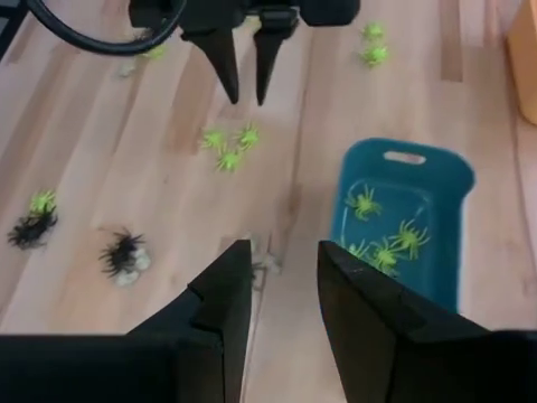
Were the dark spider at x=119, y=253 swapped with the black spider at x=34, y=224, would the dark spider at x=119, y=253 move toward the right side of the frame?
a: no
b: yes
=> a
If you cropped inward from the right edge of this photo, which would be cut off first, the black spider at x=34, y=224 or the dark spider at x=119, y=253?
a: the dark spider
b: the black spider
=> a
